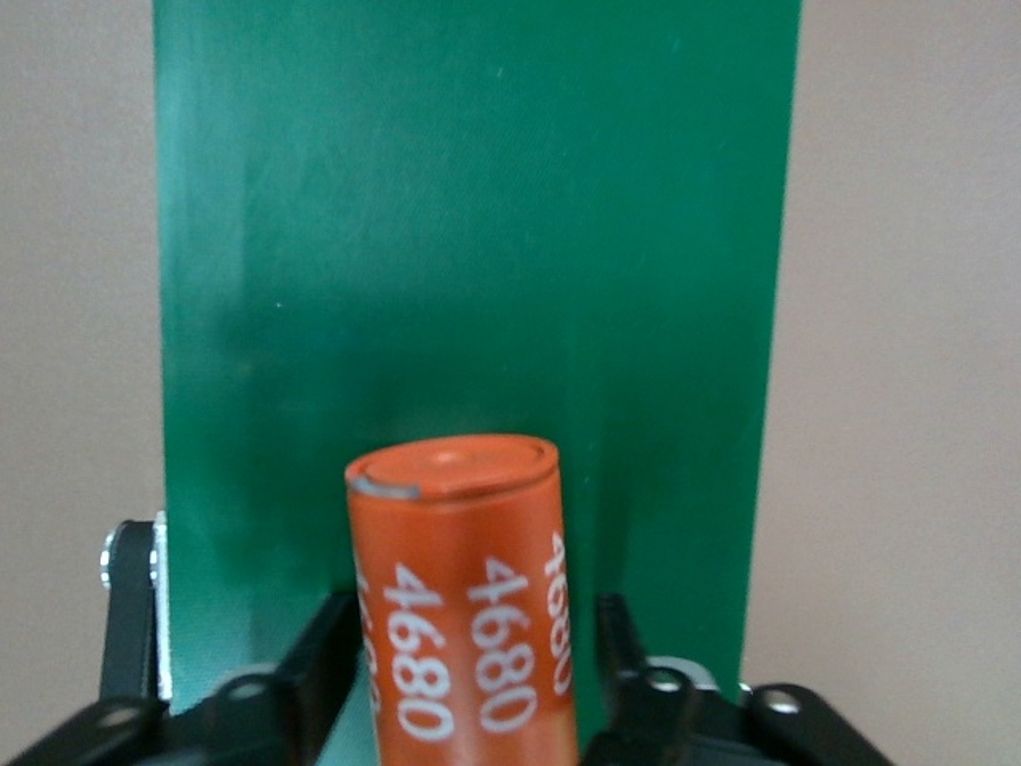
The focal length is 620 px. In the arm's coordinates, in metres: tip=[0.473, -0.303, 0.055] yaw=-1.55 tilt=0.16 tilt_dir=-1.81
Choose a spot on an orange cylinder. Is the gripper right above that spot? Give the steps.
Orange cylinder: pixel (466, 607)
Spot straight below the gripper: (476, 623)
Error right in the picture: about -0.005 m
Error up in the picture: about 0.029 m
Picture right, in the arm's axes = (cos(yaw), sin(yaw)) = (cos(-1.55), sin(-1.55)) = (0.021, -1.000)
Picture up, in the arm's axes = (-sin(yaw), cos(yaw)) = (1.000, 0.021)
Move = error right * picture right + error up * picture up = -0.005 * (0.021, -1.000) + 0.029 * (1.000, 0.021) = (0.029, 0.006) m
Target = tip + move = (0.473, -0.303) + (0.029, 0.006) = (0.502, -0.297) m
Length of the move = sqrt(0.029^2 + 0.006^2) = 0.030 m
Lined up (within 0.02 m)? 0.030 >= 0.02, so no
